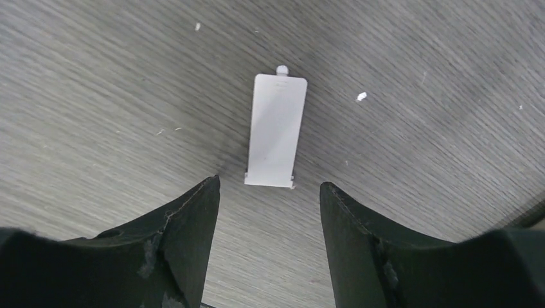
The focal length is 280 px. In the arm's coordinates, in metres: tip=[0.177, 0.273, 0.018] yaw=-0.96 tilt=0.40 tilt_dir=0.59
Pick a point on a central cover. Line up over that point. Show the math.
Central cover: pixel (276, 128)
Going straight down, the gripper lands at: (268, 181)
Offset right in the image ≈ 0.004 m
Offset up in the image ≈ 0.032 m
Image right, in the arm's axes = (cos(yaw), sin(yaw)) = (cos(-0.96), sin(-0.96)) = (0.574, -0.819)
Image up, in the arm's axes = (-sin(yaw), cos(yaw)) = (0.819, 0.574)
Move = offset right × image right + offset up × image up = 0.004 × (0.574, -0.819) + 0.032 × (0.819, 0.574) = (0.029, 0.015) m
Goal = tip + move = (0.177, 0.273) + (0.029, 0.015) = (0.206, 0.288) m
Distance to move = √(0.029² + 0.015²) = 0.033 m
Lined up before the move (within 0.02 m)? 0.033 ≥ 0.02, so no
